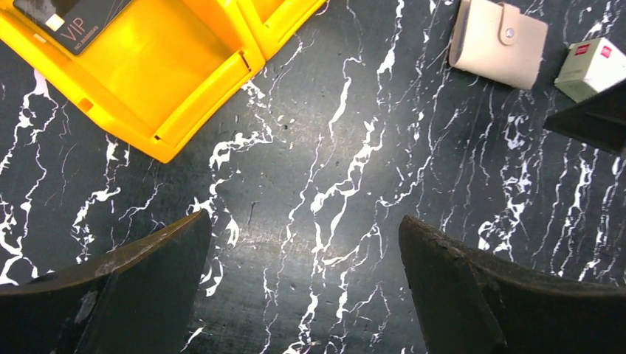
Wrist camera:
**Question:** From the camera, how far is the spot at (x=247, y=50) in centimetres? Tell me briefly.
**Answer:** From the viewpoint of this photo, the spot at (x=247, y=50) is 24.7 cm away.

**Question:** What's the additional depth of the spot at (x=114, y=260) compared with the spot at (x=531, y=299) in centimetres? Tell me briefly.
**Answer:** The spot at (x=114, y=260) sits deeper in the scene than the spot at (x=531, y=299), by 2.7 cm.

**Question:** What depth does the camera see the spot at (x=384, y=28) at in centimetres? Tell me briefly.
**Answer:** Looking through the camera, the spot at (x=384, y=28) is about 32.5 cm away.

**Question:** Please tell me the depth of the spot at (x=324, y=195) as seen from the camera. Measure in centimetres. Tell me briefly.
**Answer:** The spot at (x=324, y=195) lies at roughly 32.7 cm from the camera.

